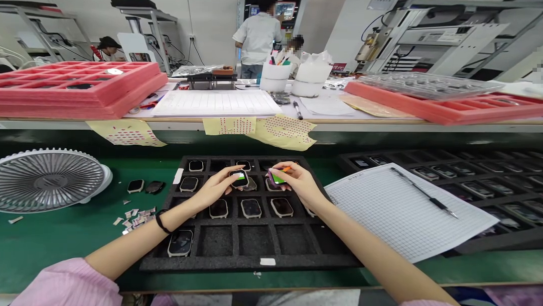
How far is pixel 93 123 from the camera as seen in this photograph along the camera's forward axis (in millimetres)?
274

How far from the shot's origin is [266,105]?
16.14 inches

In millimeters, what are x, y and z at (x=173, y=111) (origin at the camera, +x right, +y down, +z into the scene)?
(-224, -127, 323)

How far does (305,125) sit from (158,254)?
0.44 meters

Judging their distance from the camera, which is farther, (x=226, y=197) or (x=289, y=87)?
(x=289, y=87)

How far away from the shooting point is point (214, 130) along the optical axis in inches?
14.41

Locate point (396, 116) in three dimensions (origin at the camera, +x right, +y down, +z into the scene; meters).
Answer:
(0.291, -0.120, 0.463)

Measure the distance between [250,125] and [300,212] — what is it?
0.899 feet

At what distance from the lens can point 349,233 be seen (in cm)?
31.6

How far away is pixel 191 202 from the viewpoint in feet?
0.87

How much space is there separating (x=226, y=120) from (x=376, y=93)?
1.549 feet

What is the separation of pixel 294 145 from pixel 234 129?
178mm

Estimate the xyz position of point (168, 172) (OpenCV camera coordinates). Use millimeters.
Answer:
(-323, 87, 453)

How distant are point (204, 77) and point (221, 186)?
0.45 metres

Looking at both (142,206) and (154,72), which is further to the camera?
(154,72)

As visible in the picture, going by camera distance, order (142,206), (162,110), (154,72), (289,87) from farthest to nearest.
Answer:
(289,87), (154,72), (142,206), (162,110)

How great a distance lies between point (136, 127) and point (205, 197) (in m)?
0.27

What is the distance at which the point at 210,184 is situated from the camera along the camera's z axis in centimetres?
29.7

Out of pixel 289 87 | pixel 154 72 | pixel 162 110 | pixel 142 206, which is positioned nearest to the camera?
pixel 162 110

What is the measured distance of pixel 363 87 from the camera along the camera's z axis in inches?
22.74

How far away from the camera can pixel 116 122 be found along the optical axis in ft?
0.93

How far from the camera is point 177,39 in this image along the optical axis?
6.751 feet
